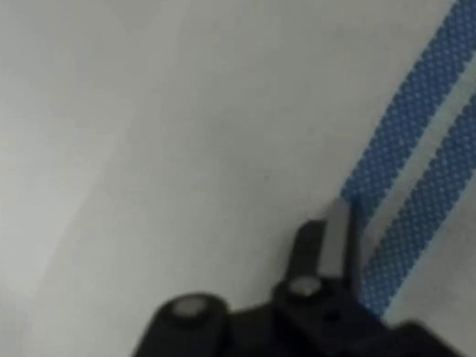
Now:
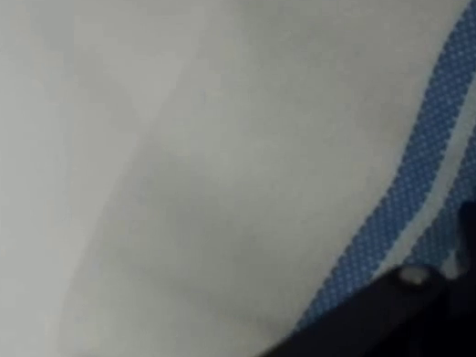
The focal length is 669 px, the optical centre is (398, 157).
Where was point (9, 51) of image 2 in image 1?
out of view
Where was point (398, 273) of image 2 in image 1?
on the gripper
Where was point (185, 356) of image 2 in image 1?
out of view
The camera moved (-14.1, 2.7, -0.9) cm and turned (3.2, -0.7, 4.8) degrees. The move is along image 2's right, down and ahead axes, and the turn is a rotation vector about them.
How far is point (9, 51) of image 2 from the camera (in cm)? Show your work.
Match in image 1: out of view, so can't triangulate
Depth ≈ 17.2 cm
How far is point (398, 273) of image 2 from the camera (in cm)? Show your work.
Match in image 1: it moves with the camera, so can't triangulate
Depth ≈ 12.0 cm
